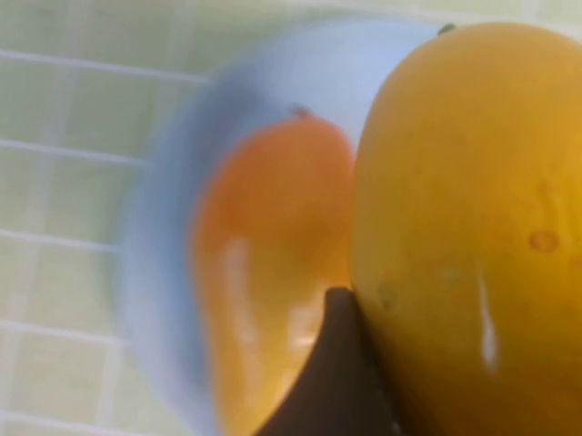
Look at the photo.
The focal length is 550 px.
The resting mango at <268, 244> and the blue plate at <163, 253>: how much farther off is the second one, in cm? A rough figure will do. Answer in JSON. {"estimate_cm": 4}
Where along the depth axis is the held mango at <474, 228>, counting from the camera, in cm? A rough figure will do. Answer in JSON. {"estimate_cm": 8}
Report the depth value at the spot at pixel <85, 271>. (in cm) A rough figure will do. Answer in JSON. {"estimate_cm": 26}
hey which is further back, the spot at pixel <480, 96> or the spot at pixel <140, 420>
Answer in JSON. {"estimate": "spot at pixel <140, 420>"}
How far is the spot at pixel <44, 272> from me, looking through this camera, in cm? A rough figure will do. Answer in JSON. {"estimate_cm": 26}
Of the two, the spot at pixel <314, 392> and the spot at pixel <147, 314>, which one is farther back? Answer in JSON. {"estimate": "spot at pixel <147, 314>"}
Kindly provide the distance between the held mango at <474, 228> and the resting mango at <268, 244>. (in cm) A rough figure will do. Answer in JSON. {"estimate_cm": 13}
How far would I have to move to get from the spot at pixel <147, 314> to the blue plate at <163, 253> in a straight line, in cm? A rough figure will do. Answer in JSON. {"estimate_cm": 3}
